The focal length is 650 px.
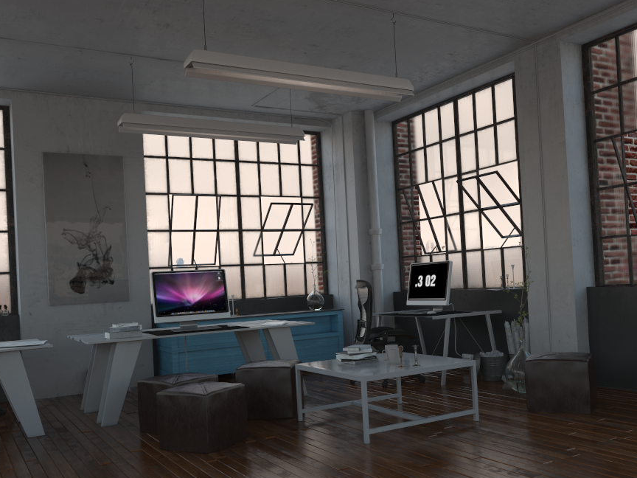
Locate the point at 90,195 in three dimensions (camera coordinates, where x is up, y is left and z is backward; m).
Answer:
(0.48, 2.52, -7.33)

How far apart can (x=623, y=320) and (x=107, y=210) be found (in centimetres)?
543

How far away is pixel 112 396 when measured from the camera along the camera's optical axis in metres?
5.35

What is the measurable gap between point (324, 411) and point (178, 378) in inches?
49.7

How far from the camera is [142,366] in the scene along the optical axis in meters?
7.46

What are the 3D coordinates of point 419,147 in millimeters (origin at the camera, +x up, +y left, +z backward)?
(1165, -1282, -8345)

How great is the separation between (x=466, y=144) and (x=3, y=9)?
483cm

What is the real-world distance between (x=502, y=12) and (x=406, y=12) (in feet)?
2.70

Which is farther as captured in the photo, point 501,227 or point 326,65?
point 501,227

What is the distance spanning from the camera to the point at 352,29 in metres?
5.79

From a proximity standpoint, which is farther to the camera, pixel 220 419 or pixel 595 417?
pixel 595 417

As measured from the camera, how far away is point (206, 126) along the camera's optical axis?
252 inches

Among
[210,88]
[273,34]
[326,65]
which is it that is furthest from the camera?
[210,88]

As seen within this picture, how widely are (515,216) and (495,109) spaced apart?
1190mm

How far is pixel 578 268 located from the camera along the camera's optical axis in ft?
19.4

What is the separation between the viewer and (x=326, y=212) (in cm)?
909

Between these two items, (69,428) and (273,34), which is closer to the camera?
(69,428)

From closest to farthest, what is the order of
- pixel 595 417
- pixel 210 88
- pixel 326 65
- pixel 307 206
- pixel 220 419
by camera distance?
pixel 220 419, pixel 595 417, pixel 326 65, pixel 210 88, pixel 307 206

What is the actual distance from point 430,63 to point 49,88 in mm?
4002

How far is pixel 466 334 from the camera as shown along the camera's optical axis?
7353 mm

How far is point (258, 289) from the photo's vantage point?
8579 mm

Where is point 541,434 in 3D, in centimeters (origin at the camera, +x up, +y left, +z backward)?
(-128, -147, -421)

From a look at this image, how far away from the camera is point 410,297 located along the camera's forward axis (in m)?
7.36
